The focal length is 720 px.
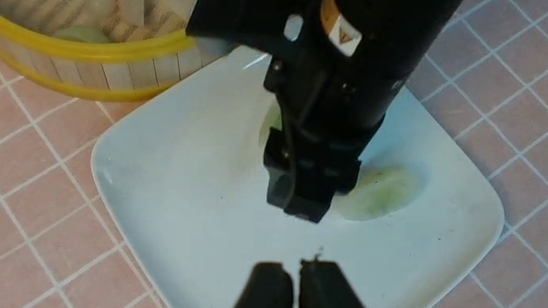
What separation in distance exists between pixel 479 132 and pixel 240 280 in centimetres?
22.1

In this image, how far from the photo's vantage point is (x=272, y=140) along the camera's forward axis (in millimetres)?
398

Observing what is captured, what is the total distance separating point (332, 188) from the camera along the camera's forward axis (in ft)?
1.24

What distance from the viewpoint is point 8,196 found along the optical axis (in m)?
0.51

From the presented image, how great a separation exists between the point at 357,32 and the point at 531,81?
0.965 ft

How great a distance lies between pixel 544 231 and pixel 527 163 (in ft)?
0.18

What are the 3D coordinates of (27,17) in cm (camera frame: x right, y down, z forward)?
(-18.3, -10.2, 53.6)

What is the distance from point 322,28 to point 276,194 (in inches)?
3.95

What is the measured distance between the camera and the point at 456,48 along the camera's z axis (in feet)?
1.94

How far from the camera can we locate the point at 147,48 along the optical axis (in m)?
0.49

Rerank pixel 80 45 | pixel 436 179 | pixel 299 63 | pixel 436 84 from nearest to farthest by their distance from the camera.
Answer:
pixel 299 63 < pixel 80 45 < pixel 436 179 < pixel 436 84

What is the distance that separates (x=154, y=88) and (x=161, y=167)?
0.201ft

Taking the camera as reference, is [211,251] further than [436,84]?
No

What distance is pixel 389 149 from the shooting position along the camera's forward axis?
54.0 cm

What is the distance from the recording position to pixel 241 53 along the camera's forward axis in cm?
54.5

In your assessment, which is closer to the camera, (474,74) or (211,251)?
(211,251)

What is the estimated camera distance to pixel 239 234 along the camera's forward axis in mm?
506

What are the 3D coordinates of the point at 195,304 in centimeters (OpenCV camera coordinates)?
(-5.2, 10.0, 48.2)

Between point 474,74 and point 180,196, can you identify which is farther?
point 474,74

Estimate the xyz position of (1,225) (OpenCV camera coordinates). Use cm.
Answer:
(-18.8, 5.0, 50.3)

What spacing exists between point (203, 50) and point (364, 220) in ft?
0.55

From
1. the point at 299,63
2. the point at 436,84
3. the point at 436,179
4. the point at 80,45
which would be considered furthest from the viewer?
the point at 436,84

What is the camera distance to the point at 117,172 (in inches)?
19.95
